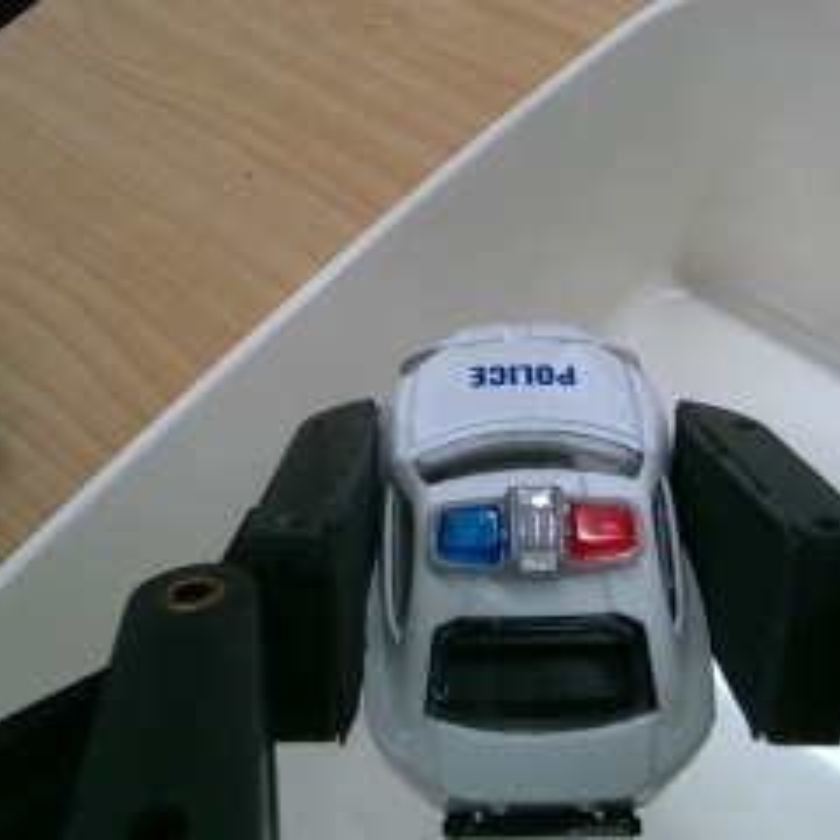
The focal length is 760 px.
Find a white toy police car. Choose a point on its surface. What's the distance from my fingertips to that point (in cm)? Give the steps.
Where the fingertips would meet: at (520, 463), depth ≈ 11.2 cm
White toy police car: at (537, 659), depth ≈ 8.2 cm
Forward = object depth - fingertip depth = 8.2 - 11.2 = -3.0 cm
Right of the fingertips ≈ -0.1 cm
Down from the fingertips ≈ 2.0 cm
Straight-line distance = sqrt(forward^2 + right^2 + down^2) = sqrt((-3.0)^2 + (-0.1)^2 + 2.0^2) = 3.6 cm
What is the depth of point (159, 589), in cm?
6.9
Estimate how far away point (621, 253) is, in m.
0.213
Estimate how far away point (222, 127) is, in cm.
30.3
